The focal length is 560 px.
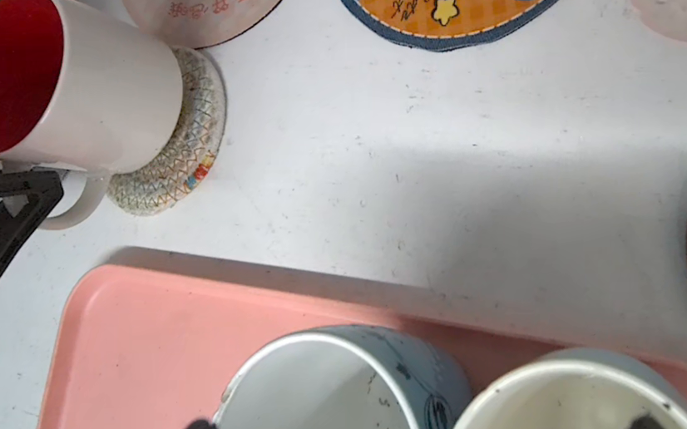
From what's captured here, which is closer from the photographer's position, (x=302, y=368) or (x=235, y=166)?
(x=302, y=368)

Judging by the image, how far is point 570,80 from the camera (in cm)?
26.5

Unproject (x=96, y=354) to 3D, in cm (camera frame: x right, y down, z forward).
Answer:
(-14.9, 7.7, 38.6)

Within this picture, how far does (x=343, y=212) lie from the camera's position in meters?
0.318

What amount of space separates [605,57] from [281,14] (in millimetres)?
202

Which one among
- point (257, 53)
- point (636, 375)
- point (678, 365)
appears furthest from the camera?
point (257, 53)

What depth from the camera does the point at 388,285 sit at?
0.988ft

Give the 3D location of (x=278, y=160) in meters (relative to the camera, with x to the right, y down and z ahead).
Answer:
(-0.037, -0.031, 0.343)

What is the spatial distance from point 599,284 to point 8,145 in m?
0.308

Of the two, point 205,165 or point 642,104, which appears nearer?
point 642,104

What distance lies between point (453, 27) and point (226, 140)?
0.518 feet

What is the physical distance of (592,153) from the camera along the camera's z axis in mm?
256

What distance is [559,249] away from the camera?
10.25 inches

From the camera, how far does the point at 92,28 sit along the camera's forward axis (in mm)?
296

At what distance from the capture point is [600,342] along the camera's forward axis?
24.9 centimetres

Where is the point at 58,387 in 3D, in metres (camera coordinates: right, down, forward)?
(-0.171, 0.095, 0.390)

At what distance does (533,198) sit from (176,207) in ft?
0.736

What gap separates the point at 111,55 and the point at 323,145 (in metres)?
0.119

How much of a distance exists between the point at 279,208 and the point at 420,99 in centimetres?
10.2

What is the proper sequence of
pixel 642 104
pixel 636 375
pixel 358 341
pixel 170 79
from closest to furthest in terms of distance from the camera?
pixel 636 375, pixel 358 341, pixel 642 104, pixel 170 79

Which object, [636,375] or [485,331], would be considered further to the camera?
[485,331]

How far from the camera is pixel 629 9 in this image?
0.831 feet

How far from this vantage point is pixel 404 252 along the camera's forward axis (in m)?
0.298
